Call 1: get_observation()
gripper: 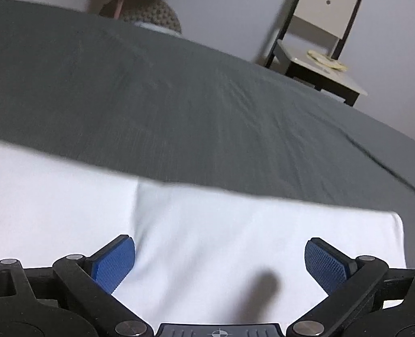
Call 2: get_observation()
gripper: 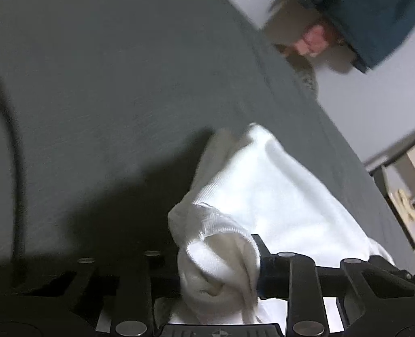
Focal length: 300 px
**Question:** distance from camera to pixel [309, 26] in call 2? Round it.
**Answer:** Judging by eye, pixel [309, 26] in call 2 is 1.2 m from the camera.

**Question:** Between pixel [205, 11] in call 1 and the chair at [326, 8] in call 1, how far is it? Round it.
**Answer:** The chair at [326, 8] in call 1 and pixel [205, 11] in call 1 are 0.6 m apart.

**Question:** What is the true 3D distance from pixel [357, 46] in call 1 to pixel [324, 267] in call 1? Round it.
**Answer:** Measured point to point, pixel [357, 46] in call 1 and pixel [324, 267] in call 1 are 1.8 m apart.

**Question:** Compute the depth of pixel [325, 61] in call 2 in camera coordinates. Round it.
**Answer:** In camera coordinates, pixel [325, 61] in call 2 has a depth of 1.5 m.

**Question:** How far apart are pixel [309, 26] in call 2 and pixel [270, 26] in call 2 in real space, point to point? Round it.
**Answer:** Taking depth into account, pixel [309, 26] in call 2 and pixel [270, 26] in call 2 are 0.3 m apart.

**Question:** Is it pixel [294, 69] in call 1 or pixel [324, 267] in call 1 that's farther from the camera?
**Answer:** Between pixel [294, 69] in call 1 and pixel [324, 267] in call 1, the one lying at greater depth is pixel [294, 69] in call 1.

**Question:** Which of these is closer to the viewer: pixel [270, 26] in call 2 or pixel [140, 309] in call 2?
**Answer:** From the camera's viewpoint, the closer of pixel [270, 26] in call 2 and pixel [140, 309] in call 2 is pixel [140, 309] in call 2.

